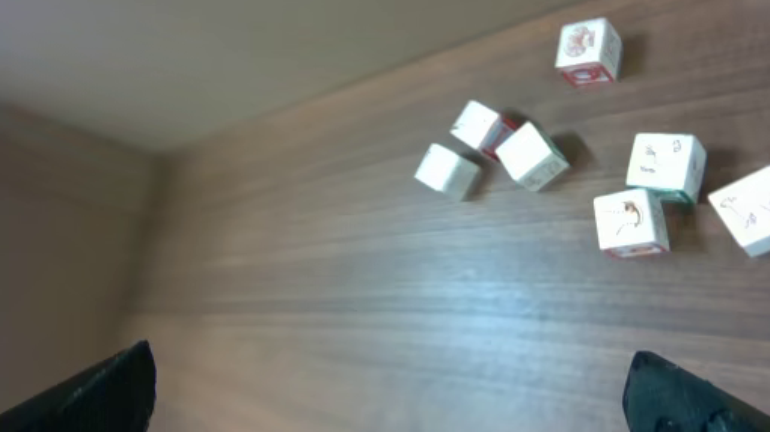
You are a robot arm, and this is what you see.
Aligning the TCP with the dog cube near x=767, y=217 requires a shift to the right.
For the jaws to reach the J-printed end cube near x=591, y=44, they need to travel 12.5 centimeters to the right, 3.1 centimeters up and 24.8 centimeters forward.
In this image, the mostly plain white cube near x=446, y=173 sits on the gripper's right.
